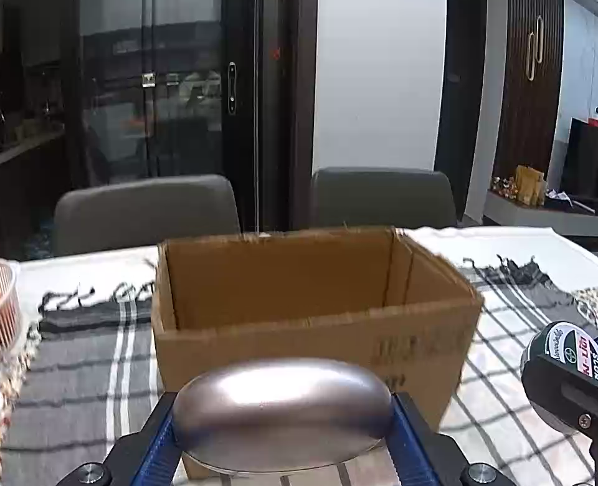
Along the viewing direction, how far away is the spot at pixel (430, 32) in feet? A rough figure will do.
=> 5
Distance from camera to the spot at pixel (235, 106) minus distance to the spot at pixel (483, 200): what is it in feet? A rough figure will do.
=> -4
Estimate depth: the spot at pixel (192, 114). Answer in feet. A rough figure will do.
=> 5
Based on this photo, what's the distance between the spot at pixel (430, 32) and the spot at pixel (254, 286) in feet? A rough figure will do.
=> 5
